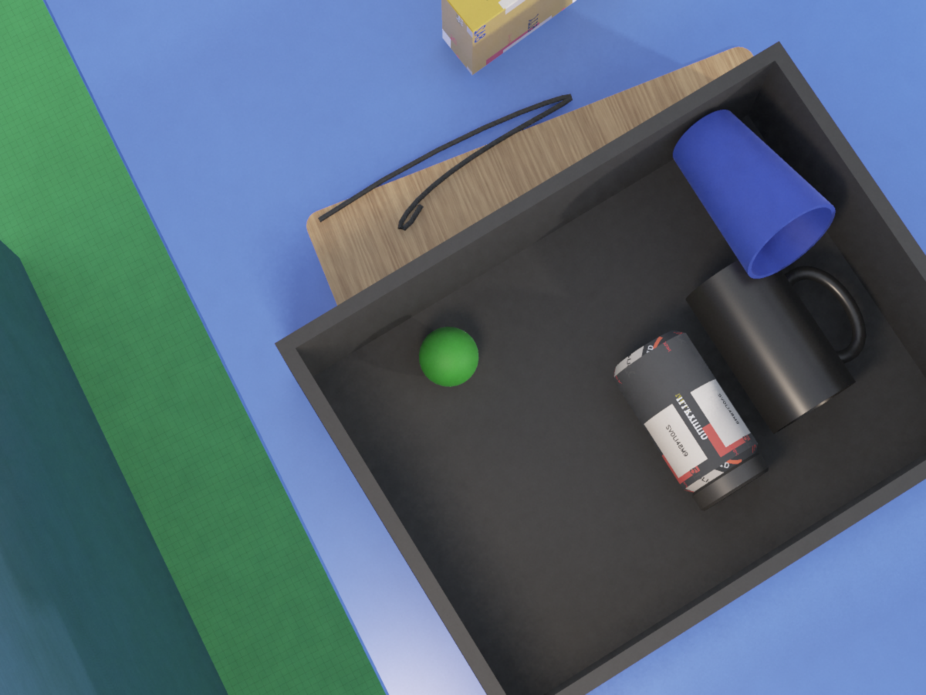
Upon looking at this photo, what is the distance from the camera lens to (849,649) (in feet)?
4.039

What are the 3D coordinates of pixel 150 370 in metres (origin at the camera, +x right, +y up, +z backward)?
(-0.382, -0.028, -2.131)

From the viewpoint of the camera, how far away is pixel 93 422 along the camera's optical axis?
2.079 metres

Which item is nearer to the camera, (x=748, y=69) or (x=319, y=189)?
(x=748, y=69)

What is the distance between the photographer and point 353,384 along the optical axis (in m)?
1.262

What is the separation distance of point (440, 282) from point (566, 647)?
27.2 centimetres

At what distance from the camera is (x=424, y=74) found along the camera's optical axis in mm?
1310

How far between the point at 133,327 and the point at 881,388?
44.53 inches

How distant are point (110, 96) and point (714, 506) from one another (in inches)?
21.32

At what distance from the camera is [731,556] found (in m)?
1.239

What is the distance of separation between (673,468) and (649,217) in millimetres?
194

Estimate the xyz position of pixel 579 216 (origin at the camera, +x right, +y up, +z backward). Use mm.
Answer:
(86, 97, -1285)

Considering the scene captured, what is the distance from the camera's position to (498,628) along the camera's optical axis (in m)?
1.230

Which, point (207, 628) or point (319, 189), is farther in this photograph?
point (207, 628)

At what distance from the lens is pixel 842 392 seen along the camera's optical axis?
1.260 metres

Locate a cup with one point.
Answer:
(751, 194)

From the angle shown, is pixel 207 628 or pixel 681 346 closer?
pixel 681 346

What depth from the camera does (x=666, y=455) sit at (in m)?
1.213
